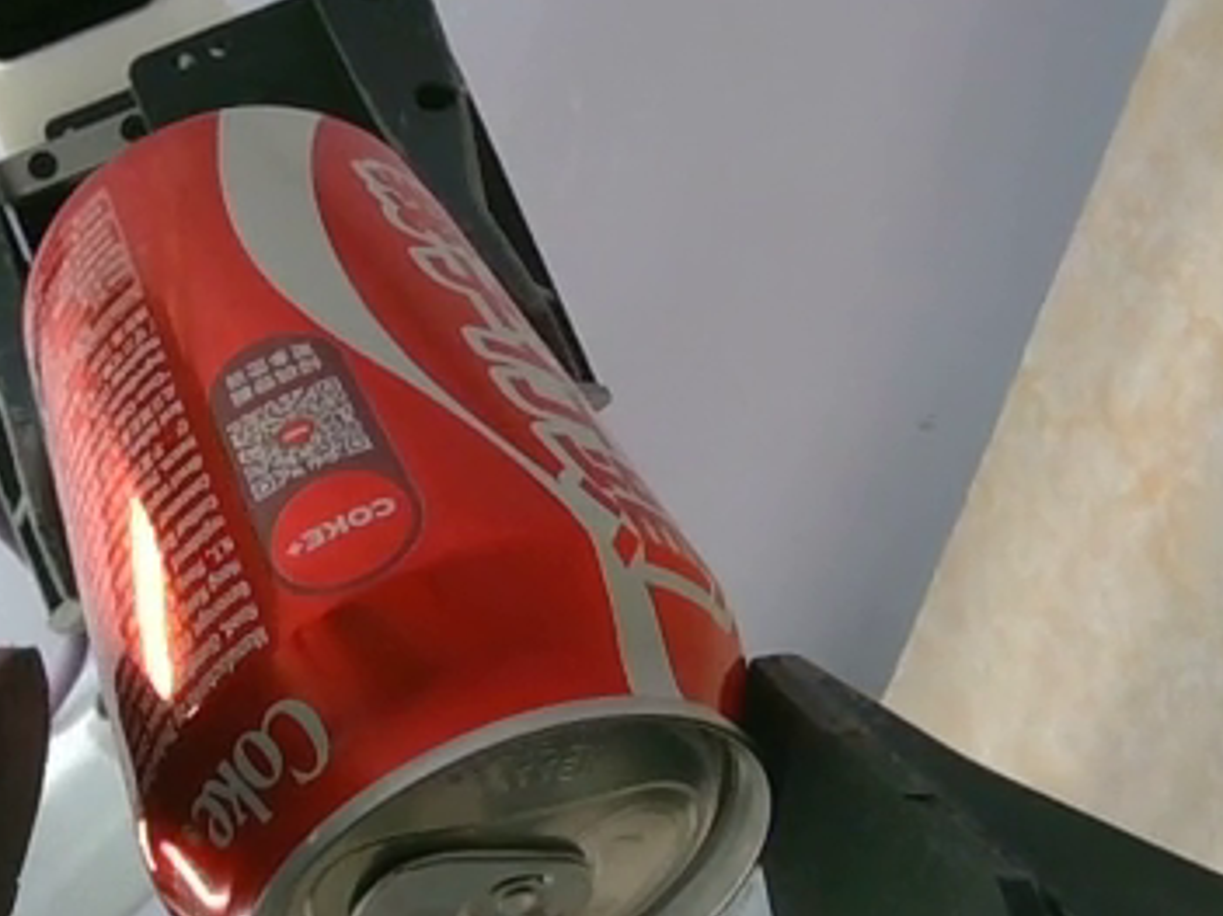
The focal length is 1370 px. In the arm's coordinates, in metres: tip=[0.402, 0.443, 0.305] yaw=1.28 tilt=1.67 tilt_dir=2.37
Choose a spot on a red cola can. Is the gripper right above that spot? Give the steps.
Red cola can: at (419, 660)
Spot straight below the gripper: (397, 666)
Error right in the picture ≈ 0.019 m
Error up in the picture ≈ -0.031 m
Picture right, in the arm's axes = (cos(yaw), sin(yaw)) = (cos(1.28), sin(1.28)) = (0.287, 0.958)
Picture up, in the arm's axes = (-sin(yaw), cos(yaw)) = (-0.958, 0.287)
Move = error right · picture right + error up · picture up = 0.019 · (0.287, 0.958) + (-0.031) · (-0.958, 0.287) = (0.035, 0.009) m
Goal = tip + move = (0.402, 0.443) + (0.035, 0.009) = (0.437, 0.452) m
Length of the move = √(0.035² + 0.009²) = 0.036 m
Lined up (within 0.02 m)? 0.036 ≥ 0.02, so no
